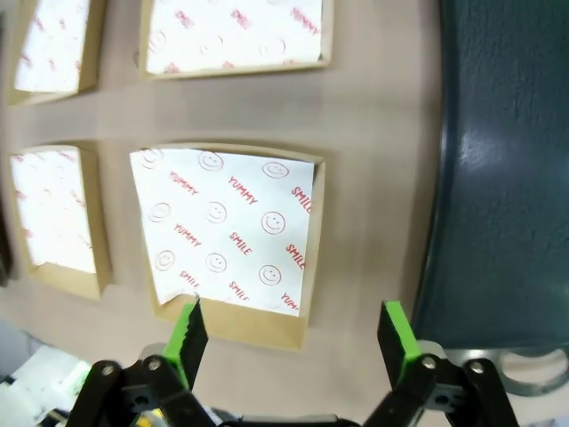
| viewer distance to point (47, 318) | 344 mm |
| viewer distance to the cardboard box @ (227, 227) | 240 mm |
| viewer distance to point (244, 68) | 200 mm |
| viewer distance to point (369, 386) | 262 mm |
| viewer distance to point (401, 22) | 177 mm |
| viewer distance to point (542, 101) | 165 mm |
